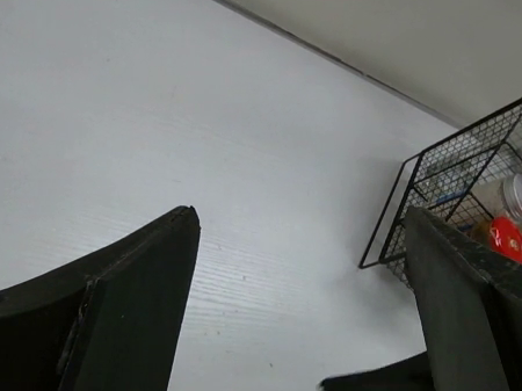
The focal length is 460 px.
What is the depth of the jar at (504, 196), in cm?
52.6
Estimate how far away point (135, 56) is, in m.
0.50
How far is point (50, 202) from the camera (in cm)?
38.7
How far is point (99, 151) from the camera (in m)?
0.43
